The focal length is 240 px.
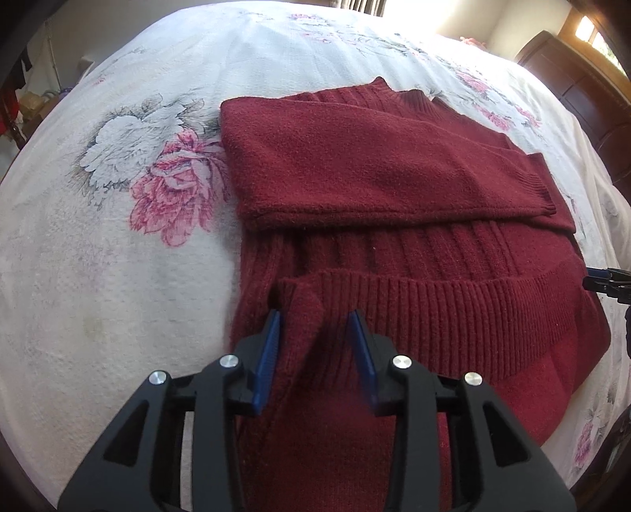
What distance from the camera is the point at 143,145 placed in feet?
0.566

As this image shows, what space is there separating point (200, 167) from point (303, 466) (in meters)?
0.210

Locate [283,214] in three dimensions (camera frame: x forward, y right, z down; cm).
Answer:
(13.8, -1.9, -2.6)

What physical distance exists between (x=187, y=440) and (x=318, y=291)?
0.109 meters

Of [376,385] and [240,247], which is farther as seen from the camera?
[240,247]

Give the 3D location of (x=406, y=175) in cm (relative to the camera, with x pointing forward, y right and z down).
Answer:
(17.2, 7.0, -6.6)

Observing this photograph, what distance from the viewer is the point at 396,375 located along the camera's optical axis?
0.070 meters

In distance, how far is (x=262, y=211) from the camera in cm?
13.6

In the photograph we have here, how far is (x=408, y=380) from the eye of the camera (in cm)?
6.5

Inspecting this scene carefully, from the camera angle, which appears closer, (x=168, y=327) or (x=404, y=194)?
(x=168, y=327)

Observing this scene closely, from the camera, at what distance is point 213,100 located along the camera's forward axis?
22.6 cm

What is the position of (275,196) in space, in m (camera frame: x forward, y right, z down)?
(0.141, -0.025, -0.038)

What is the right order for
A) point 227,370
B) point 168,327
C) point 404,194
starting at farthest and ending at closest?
point 404,194
point 168,327
point 227,370

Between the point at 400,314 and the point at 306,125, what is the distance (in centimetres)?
16.8

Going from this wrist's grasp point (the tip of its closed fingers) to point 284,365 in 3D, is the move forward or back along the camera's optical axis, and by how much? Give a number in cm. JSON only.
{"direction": "back", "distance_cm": 3.1}

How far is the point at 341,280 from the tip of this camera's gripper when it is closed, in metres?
0.027

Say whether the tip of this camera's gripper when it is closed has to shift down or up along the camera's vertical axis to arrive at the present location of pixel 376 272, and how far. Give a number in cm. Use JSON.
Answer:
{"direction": "up", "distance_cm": 2.7}

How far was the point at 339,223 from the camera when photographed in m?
0.149

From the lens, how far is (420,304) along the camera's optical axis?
0.124 m

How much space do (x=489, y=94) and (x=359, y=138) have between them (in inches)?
23.76

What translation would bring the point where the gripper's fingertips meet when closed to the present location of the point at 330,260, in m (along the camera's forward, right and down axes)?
(0.014, 0.008, -0.034)

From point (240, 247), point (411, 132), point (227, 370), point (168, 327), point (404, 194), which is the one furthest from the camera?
point (411, 132)

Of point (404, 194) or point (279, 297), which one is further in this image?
point (404, 194)

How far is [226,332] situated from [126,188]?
148mm

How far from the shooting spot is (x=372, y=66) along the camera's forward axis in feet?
1.162

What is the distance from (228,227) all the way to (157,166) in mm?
99

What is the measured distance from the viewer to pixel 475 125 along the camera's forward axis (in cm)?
28.6
